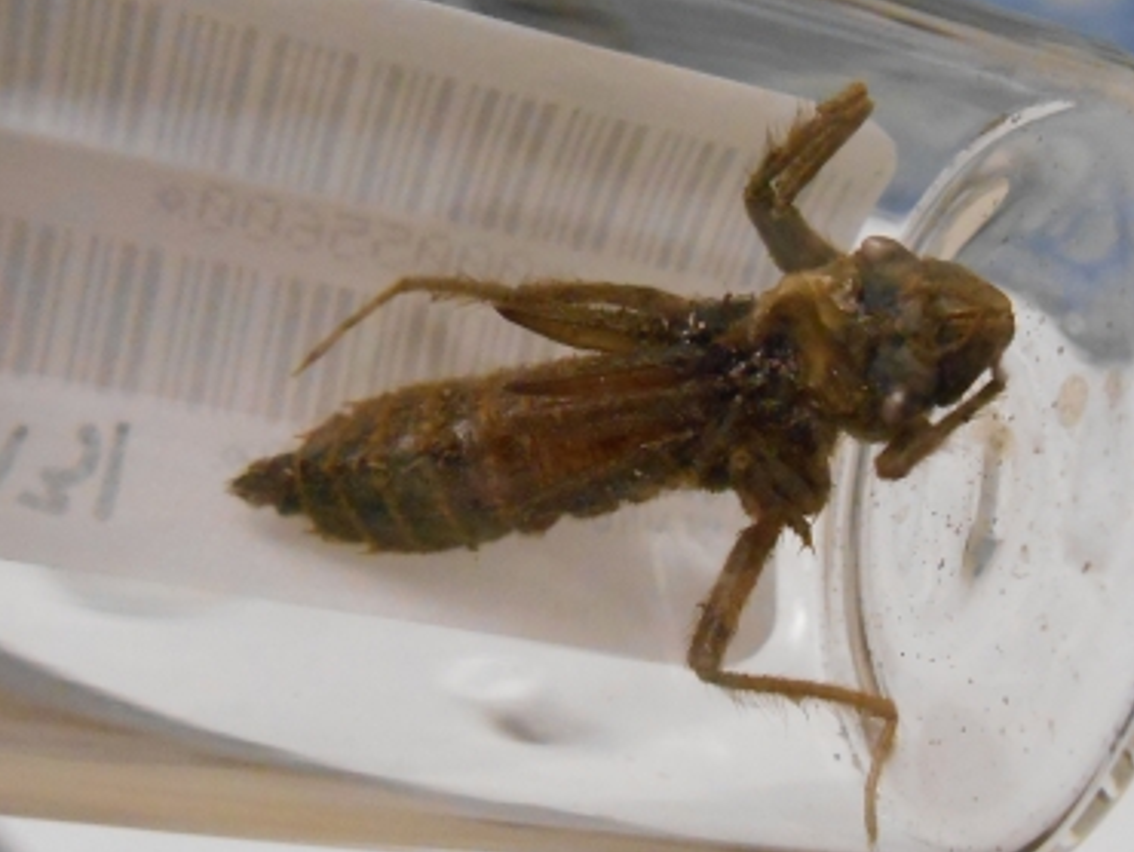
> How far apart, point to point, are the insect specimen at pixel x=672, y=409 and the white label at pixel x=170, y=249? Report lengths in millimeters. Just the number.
24
